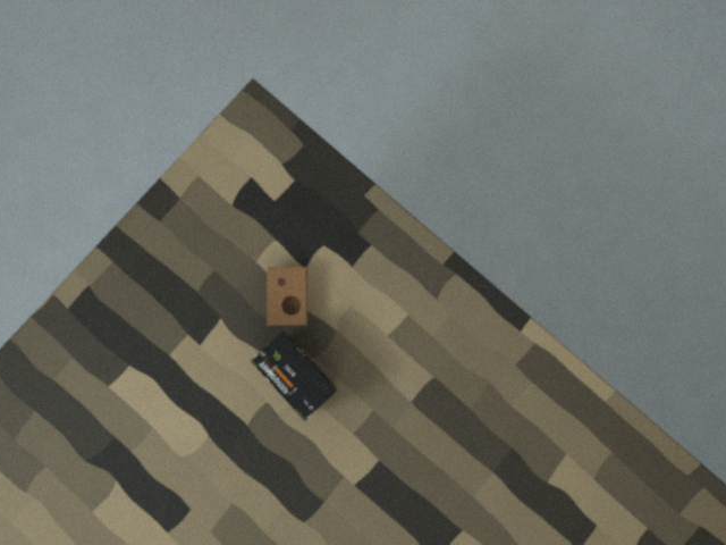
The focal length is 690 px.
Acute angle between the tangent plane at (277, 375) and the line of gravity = 90 deg
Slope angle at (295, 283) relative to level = 0 deg
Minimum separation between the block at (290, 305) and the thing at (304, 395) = 0.8 cm
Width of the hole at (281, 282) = 0.9 cm
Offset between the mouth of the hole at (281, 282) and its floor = 0.5 cm
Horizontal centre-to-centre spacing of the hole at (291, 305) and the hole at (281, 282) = 2.8 cm
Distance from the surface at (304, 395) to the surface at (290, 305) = 12.0 cm
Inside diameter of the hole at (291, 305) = 2.2 cm
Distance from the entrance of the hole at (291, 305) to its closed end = 1.7 cm
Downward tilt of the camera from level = 83 deg
